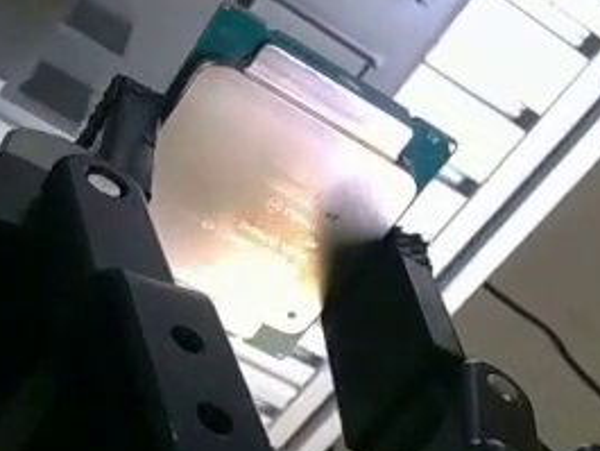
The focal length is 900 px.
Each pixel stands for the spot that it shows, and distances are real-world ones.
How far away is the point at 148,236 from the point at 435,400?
4.8 cm

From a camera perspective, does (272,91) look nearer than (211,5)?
Yes

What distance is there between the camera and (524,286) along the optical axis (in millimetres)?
1470

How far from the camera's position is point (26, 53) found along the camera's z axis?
0.215 meters

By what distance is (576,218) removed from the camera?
4.609ft

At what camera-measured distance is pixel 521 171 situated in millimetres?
414

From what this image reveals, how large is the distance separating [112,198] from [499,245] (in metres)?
0.343

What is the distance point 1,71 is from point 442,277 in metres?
0.273

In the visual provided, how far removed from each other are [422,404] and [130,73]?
0.267 meters

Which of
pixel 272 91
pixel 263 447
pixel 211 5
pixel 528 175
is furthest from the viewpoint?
pixel 528 175

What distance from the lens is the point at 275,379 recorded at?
462 millimetres

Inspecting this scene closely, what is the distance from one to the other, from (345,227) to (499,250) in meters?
0.294

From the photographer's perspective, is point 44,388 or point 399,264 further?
point 399,264

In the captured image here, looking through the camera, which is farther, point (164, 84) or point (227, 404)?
point (164, 84)

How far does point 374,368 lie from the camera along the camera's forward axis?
0.455 ft

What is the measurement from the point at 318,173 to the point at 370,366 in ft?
0.102

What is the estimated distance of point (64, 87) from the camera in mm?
353

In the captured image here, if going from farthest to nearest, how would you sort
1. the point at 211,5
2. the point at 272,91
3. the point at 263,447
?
the point at 211,5 > the point at 272,91 > the point at 263,447

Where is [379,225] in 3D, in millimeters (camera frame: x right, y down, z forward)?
(13, 0, 148)

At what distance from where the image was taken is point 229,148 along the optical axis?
13.8cm

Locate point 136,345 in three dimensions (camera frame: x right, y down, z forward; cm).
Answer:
(-1.5, 1.1, 8.1)

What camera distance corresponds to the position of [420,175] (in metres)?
0.145

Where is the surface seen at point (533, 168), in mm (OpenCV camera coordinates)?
(105, -26, 415)
